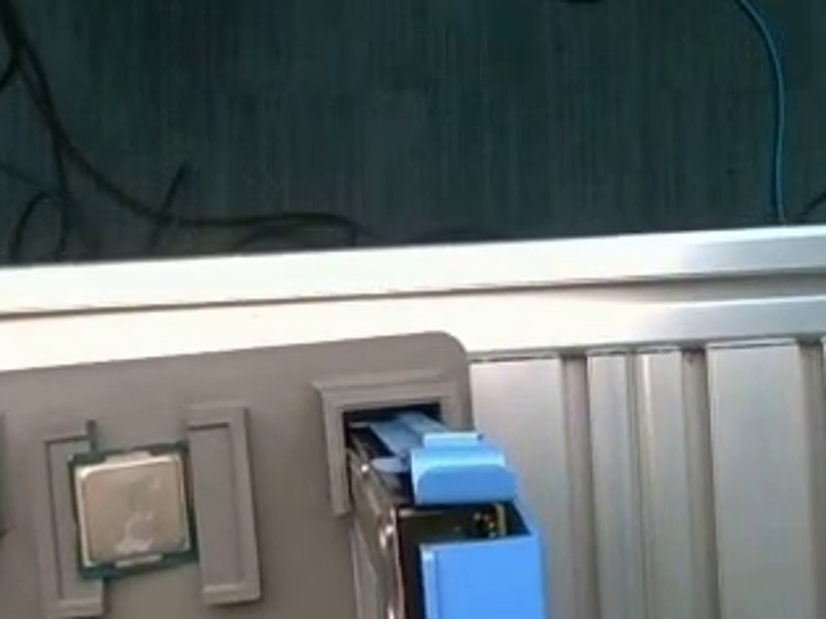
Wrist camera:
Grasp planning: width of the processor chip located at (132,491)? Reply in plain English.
Just about 3.2 cm.
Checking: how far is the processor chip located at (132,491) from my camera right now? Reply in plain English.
Somewhere near 31.1 cm.
